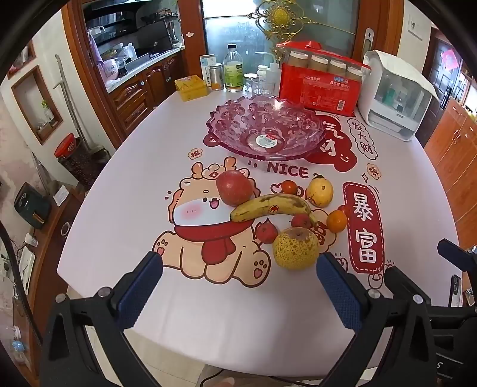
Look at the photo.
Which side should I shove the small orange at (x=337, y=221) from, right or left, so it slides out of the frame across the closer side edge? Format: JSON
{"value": "left"}
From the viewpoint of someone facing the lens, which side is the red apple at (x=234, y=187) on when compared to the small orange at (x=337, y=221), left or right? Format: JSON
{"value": "right"}
